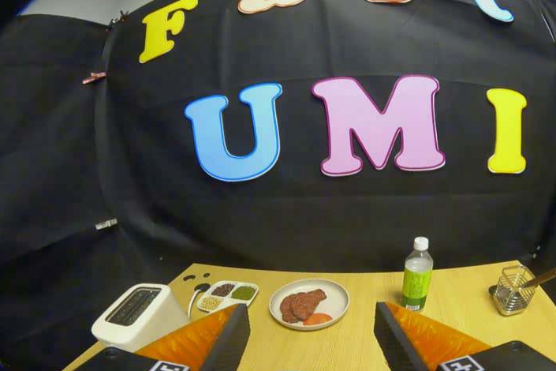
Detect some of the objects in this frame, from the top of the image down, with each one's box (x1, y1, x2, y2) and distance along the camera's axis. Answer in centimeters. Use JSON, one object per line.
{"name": "pink letter M", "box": [312, 75, 446, 176], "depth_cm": 62.4}
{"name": "blue letter U", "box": [185, 83, 282, 182], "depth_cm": 71.2}
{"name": "yellow letter I", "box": [487, 88, 527, 174], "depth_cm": 56.1}
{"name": "green labeled bottle", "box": [401, 237, 433, 311], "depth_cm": 48.5}
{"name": "metal wire basket", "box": [493, 265, 537, 316], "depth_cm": 43.3}
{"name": "white plate", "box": [269, 279, 349, 331], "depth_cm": 60.0}
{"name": "white toaster", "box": [91, 283, 189, 352], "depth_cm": 36.1}
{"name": "brown meat patty", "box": [290, 289, 327, 321], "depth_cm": 58.0}

